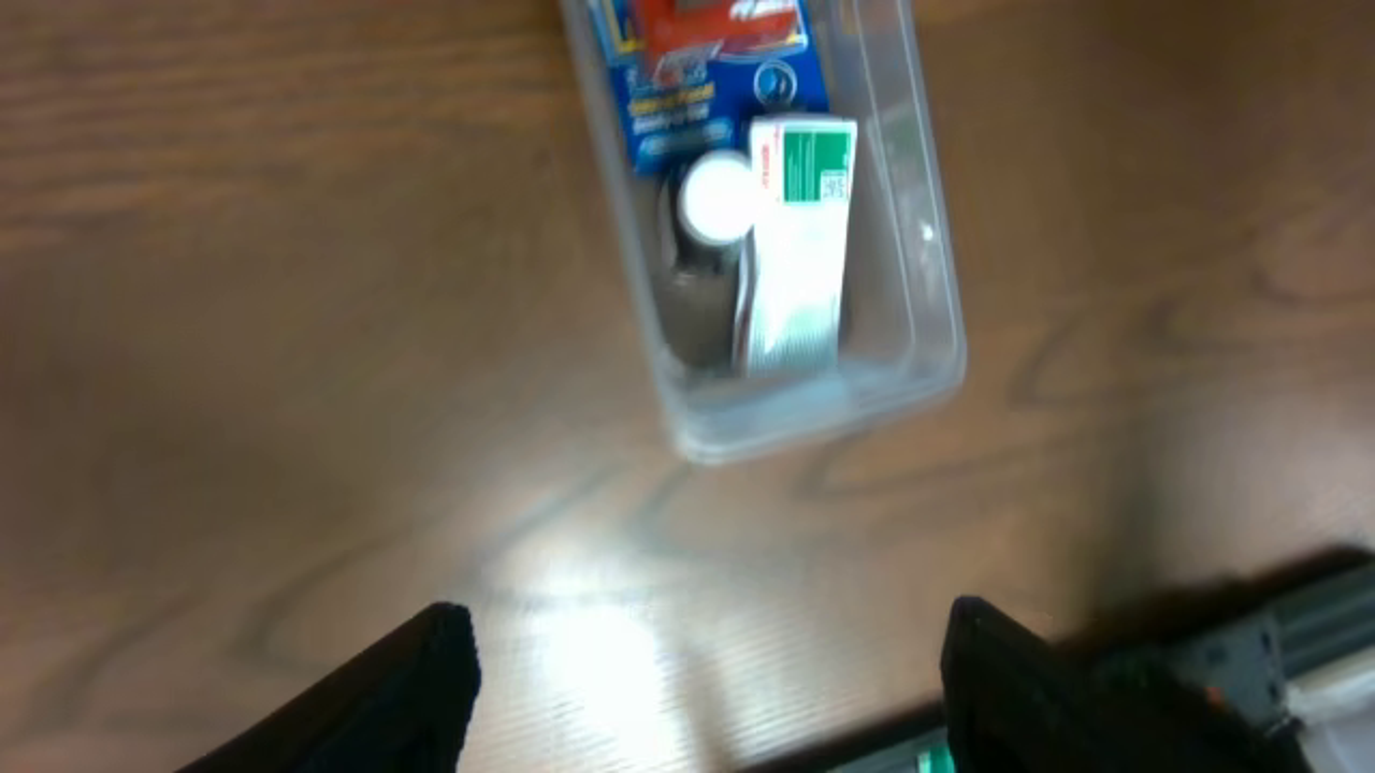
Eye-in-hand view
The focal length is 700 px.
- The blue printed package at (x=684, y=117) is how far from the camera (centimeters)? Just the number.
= 32.8
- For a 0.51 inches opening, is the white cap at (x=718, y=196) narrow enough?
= No
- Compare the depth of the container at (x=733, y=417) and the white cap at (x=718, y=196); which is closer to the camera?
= white cap
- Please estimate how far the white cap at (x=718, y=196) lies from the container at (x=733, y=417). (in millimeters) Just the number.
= 102
